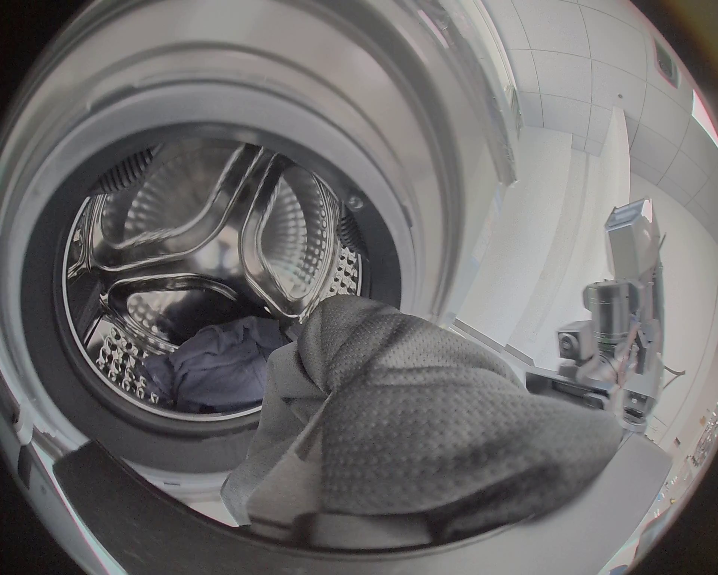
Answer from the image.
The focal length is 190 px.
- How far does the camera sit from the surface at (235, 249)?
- ~30.4 centimeters
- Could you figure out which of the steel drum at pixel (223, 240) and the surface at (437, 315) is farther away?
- the steel drum at pixel (223, 240)
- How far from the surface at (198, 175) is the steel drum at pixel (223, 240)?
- ~11.8 centimeters
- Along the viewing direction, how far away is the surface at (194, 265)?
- ~27.1 centimeters
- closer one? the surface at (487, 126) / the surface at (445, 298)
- the surface at (487, 126)
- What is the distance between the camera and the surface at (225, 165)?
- ~24.8 centimeters
